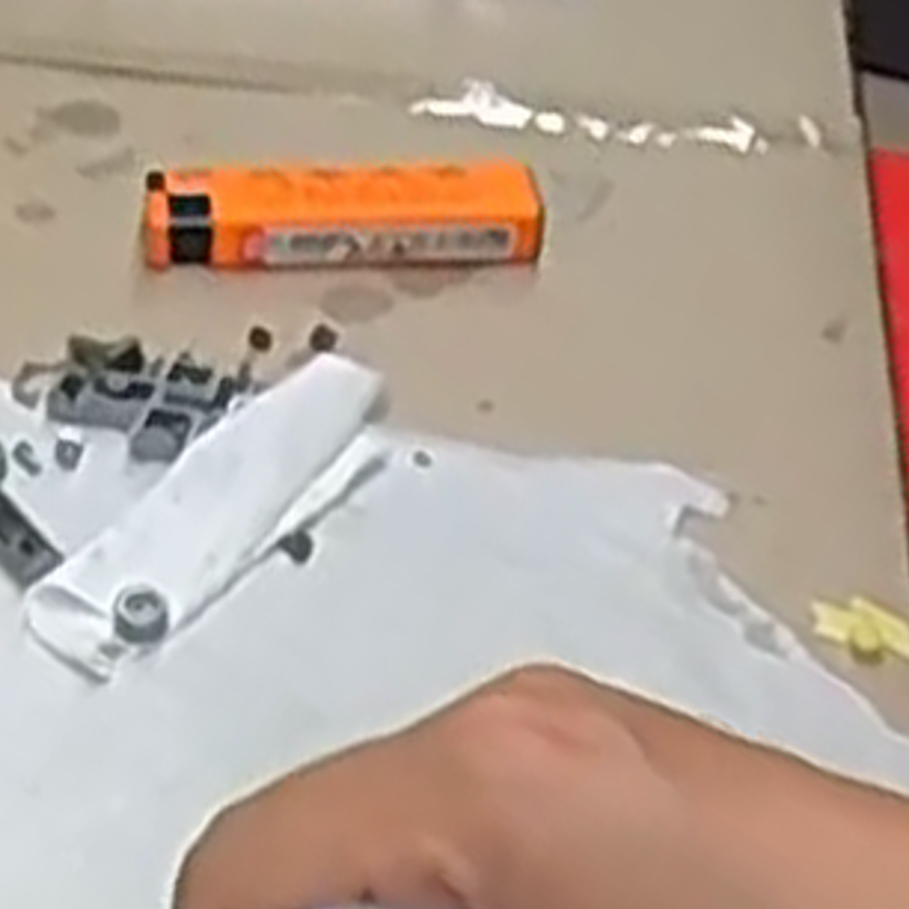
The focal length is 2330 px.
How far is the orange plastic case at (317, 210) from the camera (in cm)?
47.7
